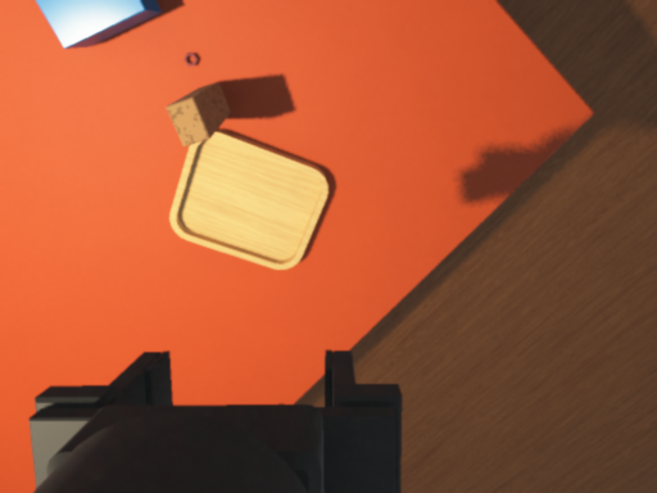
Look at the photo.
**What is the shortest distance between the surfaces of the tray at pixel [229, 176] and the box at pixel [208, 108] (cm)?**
approx. 0.8 centimetres

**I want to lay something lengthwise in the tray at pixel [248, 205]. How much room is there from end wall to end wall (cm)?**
approx. 11.4 centimetres

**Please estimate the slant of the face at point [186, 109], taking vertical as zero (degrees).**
approx. 89 deg

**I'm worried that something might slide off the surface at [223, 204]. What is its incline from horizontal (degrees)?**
approx. 0 deg

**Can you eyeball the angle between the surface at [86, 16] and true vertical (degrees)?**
approx. 90 deg

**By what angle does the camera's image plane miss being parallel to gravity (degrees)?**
approx. 65 deg

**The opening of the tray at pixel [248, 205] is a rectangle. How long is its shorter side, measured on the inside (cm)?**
approx. 9.4 centimetres

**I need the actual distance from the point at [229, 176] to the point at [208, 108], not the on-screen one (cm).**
approx. 10.0 centimetres

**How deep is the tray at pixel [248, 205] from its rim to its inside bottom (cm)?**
approx. 1.0 centimetres

